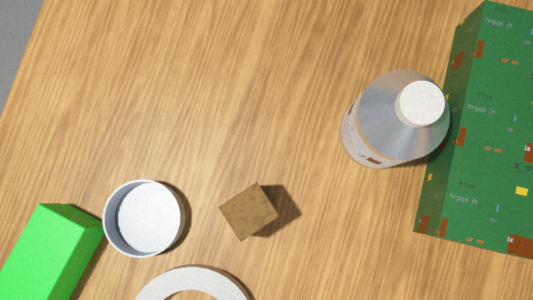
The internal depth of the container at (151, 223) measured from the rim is 3 cm.
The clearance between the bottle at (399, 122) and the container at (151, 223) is 16 cm.
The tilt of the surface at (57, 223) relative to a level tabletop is 0 deg.
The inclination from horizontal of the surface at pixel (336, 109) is 0 deg.
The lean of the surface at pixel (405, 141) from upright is 37 deg.
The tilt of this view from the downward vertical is 6 deg.
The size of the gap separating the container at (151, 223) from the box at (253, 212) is 4 cm.
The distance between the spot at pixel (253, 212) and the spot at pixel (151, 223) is 13 cm.
